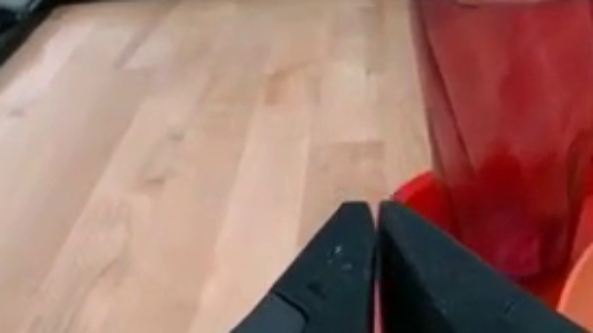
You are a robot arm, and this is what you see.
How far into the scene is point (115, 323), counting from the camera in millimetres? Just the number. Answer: 370
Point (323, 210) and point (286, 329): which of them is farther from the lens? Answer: point (323, 210)
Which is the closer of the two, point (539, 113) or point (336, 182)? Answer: point (539, 113)
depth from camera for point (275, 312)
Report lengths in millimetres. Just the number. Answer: 72
